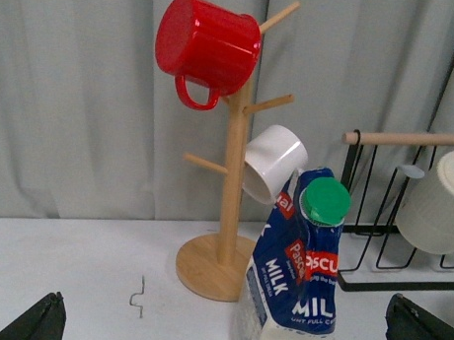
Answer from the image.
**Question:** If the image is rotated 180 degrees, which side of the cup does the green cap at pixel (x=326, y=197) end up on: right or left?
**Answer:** Left

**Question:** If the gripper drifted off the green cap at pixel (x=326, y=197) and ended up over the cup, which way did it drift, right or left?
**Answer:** Left

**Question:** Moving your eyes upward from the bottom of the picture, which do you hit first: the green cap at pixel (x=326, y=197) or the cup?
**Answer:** The green cap

